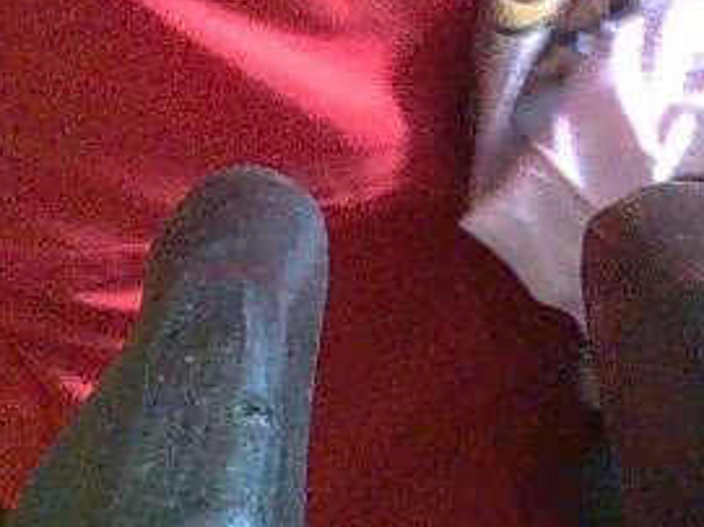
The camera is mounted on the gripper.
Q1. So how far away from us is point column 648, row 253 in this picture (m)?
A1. 0.090 m.

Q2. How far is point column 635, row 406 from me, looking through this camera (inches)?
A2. 3.6 in.

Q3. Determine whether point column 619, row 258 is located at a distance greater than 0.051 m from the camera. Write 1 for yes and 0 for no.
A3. 1

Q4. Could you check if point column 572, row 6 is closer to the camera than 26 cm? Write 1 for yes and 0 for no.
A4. 0

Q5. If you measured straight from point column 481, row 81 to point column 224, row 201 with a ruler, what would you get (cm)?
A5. 42.0 cm.

